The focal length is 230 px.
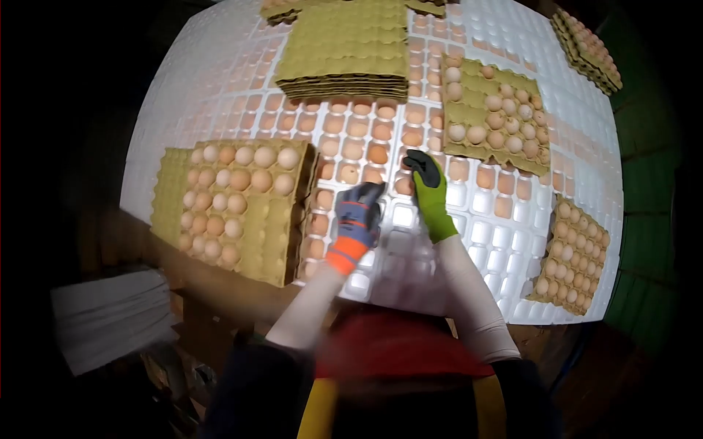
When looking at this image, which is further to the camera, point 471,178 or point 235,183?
point 471,178

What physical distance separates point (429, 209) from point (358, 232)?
0.136 metres

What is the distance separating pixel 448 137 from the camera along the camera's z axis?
1.358 ft

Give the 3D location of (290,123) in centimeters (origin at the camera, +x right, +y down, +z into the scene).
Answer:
(-14.6, -25.3, 53.8)

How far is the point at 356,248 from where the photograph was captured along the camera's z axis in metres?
0.407

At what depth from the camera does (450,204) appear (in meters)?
0.452

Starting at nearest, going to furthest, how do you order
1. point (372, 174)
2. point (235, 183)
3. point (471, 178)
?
point (235, 183) → point (471, 178) → point (372, 174)

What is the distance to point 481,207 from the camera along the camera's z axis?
43.7 centimetres

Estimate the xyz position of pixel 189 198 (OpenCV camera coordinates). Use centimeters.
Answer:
(-35.5, -4.8, 41.4)

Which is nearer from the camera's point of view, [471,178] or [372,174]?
[471,178]

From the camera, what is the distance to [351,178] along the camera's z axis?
52.9 cm

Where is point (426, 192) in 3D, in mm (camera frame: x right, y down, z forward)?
(141, -48, 380)

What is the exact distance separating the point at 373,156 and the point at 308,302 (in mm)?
352

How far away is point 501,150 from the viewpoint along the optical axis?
39.0 cm

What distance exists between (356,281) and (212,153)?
0.448 meters

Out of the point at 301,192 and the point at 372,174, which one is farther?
the point at 372,174

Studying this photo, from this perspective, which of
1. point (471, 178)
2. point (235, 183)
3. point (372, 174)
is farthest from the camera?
point (372, 174)

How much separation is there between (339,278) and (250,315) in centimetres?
109.9

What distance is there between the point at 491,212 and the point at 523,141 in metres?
0.191

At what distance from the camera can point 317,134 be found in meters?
0.499

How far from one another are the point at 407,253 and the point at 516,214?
11.37 inches

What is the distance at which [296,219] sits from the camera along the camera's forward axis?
0.437 meters

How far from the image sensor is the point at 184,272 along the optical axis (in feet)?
5.002
